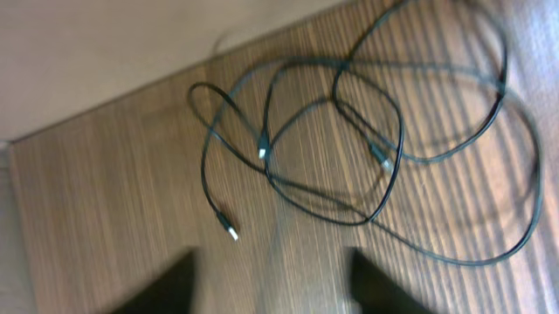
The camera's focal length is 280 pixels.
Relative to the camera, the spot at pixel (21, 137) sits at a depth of seventeen inches.
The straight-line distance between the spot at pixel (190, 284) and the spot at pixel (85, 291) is seventeen inches.
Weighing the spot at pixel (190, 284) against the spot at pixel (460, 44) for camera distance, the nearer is the spot at pixel (190, 284).
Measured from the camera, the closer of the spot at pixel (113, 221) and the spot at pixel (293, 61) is the spot at pixel (293, 61).
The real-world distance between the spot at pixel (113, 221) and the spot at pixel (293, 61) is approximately twelve inches.
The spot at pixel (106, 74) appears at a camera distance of twelve inches.
